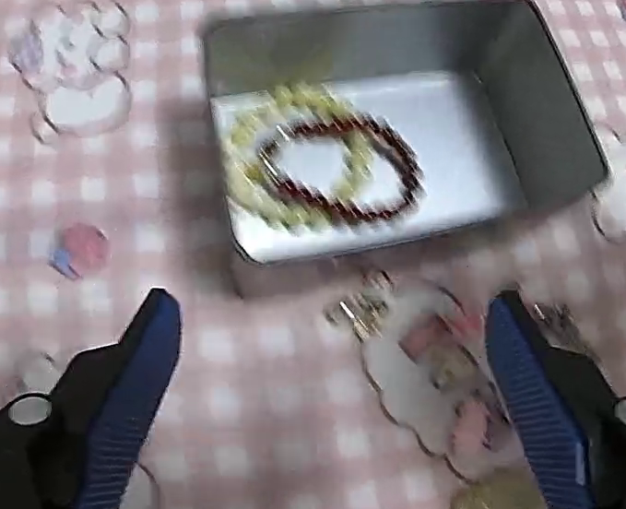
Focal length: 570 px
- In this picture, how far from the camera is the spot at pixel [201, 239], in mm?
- Estimated at 236 mm.
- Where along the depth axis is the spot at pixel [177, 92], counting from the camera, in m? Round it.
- 0.25 m from the camera.
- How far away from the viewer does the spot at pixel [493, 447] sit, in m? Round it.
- It's 0.23 m away.
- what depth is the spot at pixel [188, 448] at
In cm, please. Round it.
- Somewhere near 21 cm.
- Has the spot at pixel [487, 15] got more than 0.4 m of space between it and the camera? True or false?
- False
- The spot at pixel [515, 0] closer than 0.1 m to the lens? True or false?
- False
